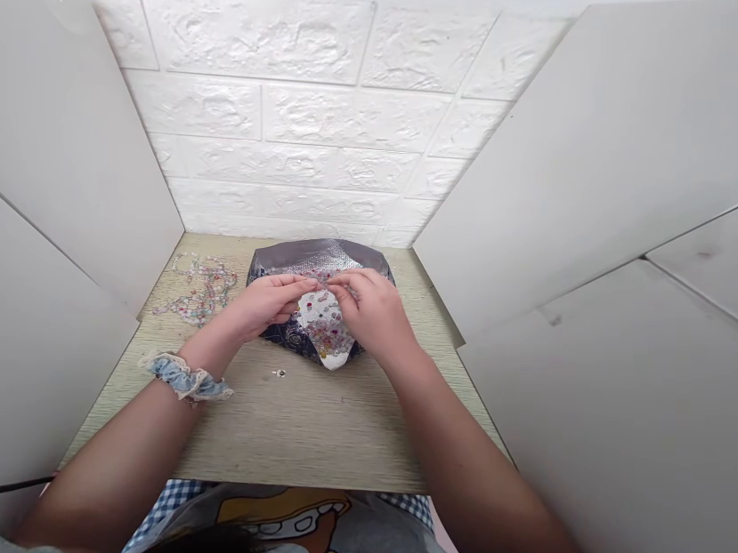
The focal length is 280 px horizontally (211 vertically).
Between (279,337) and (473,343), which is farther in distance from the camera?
(473,343)

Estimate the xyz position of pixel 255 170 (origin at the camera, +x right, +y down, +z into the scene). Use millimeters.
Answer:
(-146, -187, 343)

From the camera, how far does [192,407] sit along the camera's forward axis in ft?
0.690

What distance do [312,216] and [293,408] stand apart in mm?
337

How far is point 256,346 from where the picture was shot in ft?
1.050

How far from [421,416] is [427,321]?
17.8 cm

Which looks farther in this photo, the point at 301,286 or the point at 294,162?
the point at 294,162

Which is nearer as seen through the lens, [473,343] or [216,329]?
[216,329]

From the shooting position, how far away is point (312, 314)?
375 mm

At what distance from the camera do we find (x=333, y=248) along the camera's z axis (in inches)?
16.87

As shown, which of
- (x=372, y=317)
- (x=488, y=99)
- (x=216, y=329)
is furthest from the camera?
(x=488, y=99)

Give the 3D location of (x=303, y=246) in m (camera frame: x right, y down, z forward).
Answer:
(-0.095, -0.059, 0.409)

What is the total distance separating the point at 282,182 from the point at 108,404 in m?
0.394

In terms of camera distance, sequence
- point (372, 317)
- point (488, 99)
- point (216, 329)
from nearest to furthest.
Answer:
point (216, 329)
point (372, 317)
point (488, 99)

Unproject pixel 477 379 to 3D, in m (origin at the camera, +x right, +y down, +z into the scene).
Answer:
(0.114, 0.153, 0.373)

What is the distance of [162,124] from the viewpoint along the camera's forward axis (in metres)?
0.265

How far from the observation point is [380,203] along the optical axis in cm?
43.0

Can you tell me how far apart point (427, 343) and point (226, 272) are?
30.0 cm

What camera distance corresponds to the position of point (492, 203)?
0.362 m

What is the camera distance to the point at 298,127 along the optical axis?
0.993 ft

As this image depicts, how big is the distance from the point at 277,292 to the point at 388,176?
0.260 metres

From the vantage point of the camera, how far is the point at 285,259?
1.344ft

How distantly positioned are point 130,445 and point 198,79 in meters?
0.433
